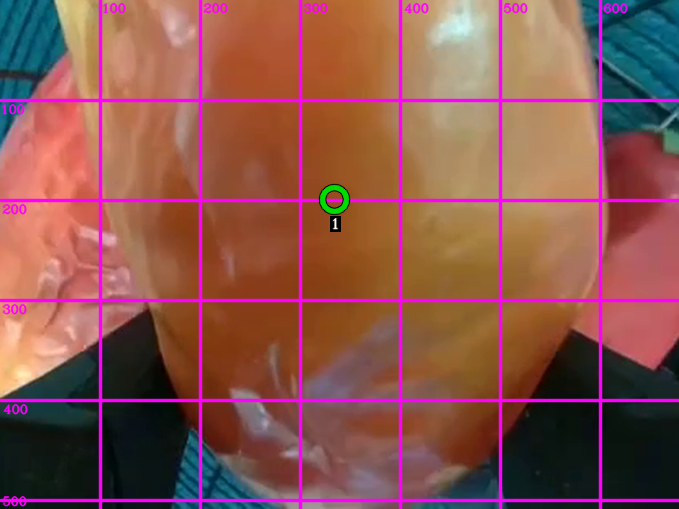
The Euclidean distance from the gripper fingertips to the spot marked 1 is two inches.
